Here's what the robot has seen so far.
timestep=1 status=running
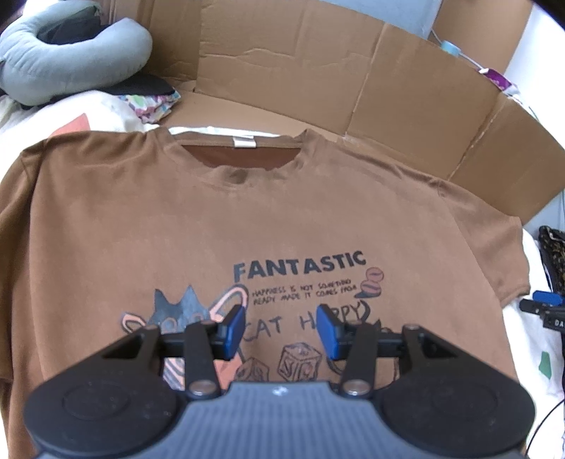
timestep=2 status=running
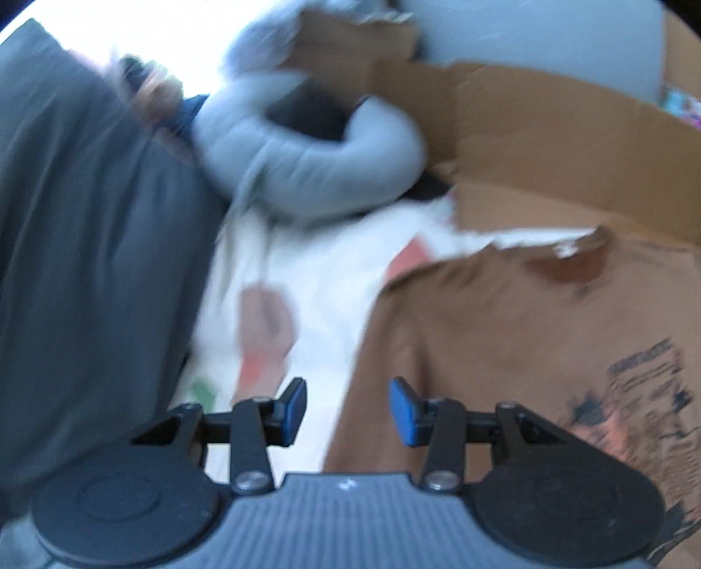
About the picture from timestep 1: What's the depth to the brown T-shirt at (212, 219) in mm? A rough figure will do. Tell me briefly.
Roughly 218 millimeters from the viewpoint.
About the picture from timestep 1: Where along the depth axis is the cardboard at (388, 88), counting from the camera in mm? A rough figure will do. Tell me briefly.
Roughly 316 millimeters from the viewpoint.
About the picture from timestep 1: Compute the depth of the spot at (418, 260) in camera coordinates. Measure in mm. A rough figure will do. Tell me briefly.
Maybe 243 millimeters.
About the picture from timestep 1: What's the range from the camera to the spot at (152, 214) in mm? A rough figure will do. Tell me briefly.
Depth: 208 millimeters.
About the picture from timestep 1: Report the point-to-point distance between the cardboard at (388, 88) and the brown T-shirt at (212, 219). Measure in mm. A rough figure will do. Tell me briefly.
Approximately 326 millimeters.
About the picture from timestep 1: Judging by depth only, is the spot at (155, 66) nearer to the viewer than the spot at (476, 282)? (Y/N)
N
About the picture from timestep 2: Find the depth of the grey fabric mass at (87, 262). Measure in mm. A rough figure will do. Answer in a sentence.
That's 232 millimeters.
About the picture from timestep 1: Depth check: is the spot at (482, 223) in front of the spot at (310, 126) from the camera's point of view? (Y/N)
Y
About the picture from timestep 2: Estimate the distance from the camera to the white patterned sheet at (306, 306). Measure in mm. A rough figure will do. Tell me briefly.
About 335 millimeters.
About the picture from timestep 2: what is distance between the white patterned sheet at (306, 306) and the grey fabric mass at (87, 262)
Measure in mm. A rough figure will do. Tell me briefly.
About 234 millimeters apart.
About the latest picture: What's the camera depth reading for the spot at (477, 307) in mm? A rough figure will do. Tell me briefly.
Around 323 millimeters.
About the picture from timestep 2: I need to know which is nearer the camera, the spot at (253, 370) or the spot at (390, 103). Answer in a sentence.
The spot at (253, 370) is nearer the lens.
